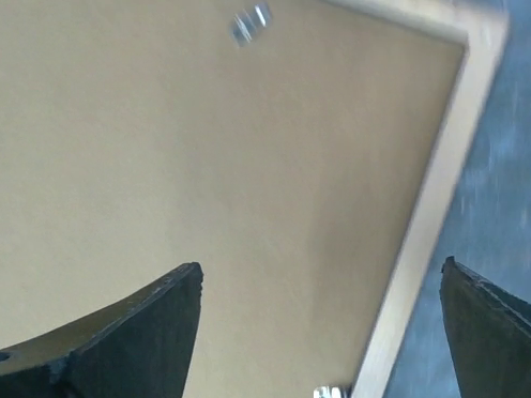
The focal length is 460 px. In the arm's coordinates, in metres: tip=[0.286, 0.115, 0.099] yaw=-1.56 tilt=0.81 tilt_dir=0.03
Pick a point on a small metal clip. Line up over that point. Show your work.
Small metal clip: at (249, 20)
Where the gripper would land: (325, 237)
Offset right in the picture ≈ -0.038 m
Offset up in the picture ≈ 0.110 m
Picture right, in the arm's axes = (cos(yaw), sin(yaw)) = (cos(-1.56), sin(-1.56)) = (0.011, -1.000)
Picture up, in the arm's axes = (-sin(yaw), cos(yaw)) = (1.000, 0.011)
Move = offset right × picture right + offset up × picture up = -0.038 × (0.011, -1.000) + 0.110 × (1.000, 0.011) = (0.110, 0.039) m
Target = tip + move = (0.286, 0.115) + (0.110, 0.039) = (0.396, 0.154) m
Length of the move = √(0.110² + 0.039²) = 0.117 m
Lined up before moving (within 0.02 m)? 0.117 ≥ 0.02, so no
